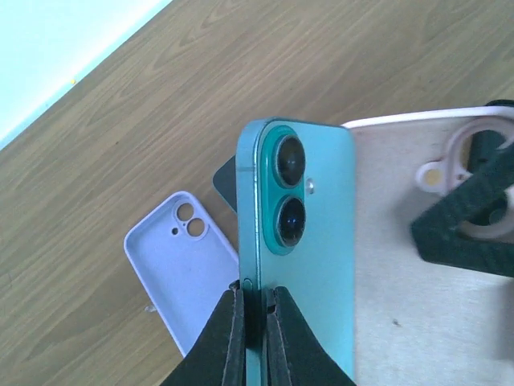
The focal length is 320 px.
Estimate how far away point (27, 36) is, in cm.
31.8
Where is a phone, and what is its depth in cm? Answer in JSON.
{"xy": [295, 166], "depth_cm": 9.6}
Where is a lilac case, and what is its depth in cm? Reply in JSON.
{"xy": [185, 271], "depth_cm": 25.6}
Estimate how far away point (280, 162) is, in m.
0.091
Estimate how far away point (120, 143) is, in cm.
31.4
